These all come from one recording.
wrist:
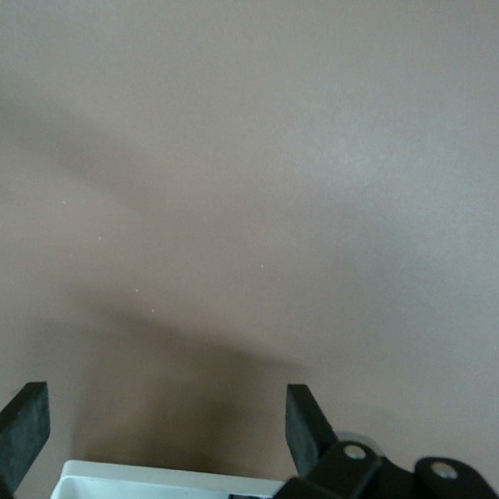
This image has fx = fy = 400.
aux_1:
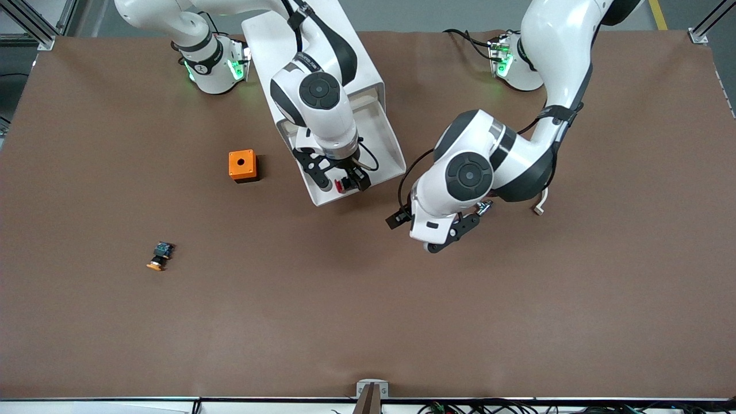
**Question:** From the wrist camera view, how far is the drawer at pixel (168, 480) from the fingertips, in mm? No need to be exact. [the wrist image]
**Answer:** approximately 346 mm

